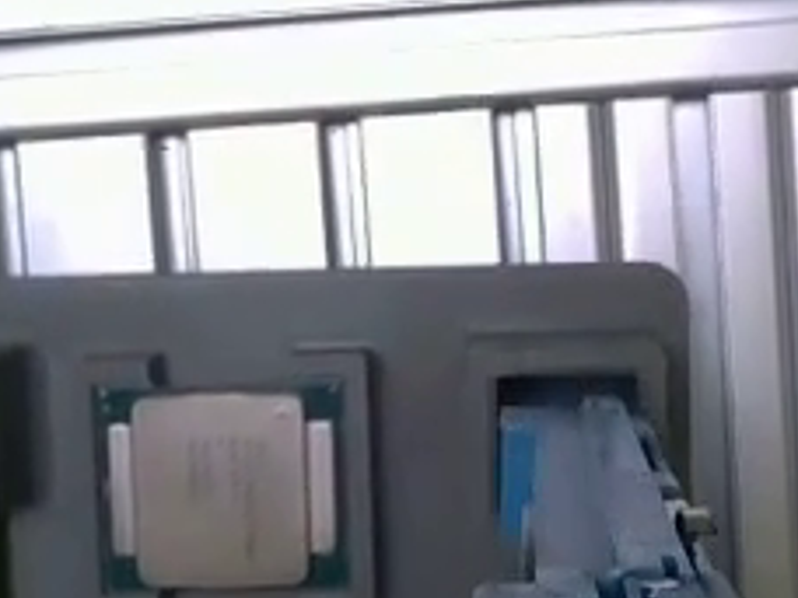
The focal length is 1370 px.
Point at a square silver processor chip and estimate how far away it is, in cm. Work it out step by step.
Position in the image: (218, 505)
Endpoints: (115, 493), (310, 487)
Span in the image = √((310 − 115)² + (493 − 487)²) = 195 px
Real span ≈ 4.3 cm
Depth = focal length × real span / span in the image = 1370 × 4.3 / 195 = 30.2 cm
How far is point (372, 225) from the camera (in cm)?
31.1
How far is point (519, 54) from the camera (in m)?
0.309
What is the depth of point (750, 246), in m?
0.311
